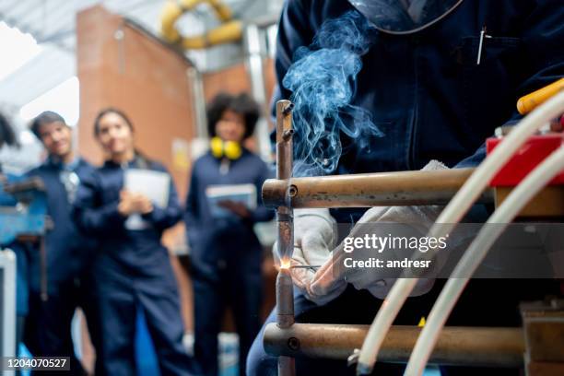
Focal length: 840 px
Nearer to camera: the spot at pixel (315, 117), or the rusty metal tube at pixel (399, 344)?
The rusty metal tube at pixel (399, 344).
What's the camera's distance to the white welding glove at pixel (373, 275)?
118.6 cm.
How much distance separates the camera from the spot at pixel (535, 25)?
130.7 cm.
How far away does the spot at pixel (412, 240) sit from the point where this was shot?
117.2 cm.
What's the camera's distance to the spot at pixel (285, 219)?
118.6 cm.
